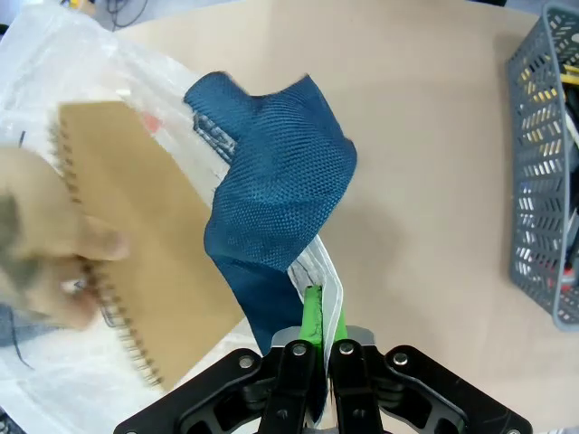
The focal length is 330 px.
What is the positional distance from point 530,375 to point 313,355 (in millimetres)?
394

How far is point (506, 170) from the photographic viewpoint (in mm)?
312

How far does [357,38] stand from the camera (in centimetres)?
34.2

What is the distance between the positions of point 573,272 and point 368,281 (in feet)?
0.826

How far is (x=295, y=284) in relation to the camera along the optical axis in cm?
13.9

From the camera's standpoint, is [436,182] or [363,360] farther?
[436,182]

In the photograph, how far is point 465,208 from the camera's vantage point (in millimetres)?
325

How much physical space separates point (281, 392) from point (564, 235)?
242 millimetres

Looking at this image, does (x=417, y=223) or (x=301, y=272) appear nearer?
(x=301, y=272)

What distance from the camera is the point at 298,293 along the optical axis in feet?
0.461

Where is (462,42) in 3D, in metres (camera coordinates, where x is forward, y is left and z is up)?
(0.314, -0.201, 0.217)

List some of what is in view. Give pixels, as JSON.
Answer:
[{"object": "tan spiral-bound notebook", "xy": [137, 227]}]

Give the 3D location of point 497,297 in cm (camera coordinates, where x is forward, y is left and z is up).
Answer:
(31.8, -23.1, -8.5)

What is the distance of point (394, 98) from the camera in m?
0.335

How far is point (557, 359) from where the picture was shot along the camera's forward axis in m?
0.297

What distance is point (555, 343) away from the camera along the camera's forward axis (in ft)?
0.981
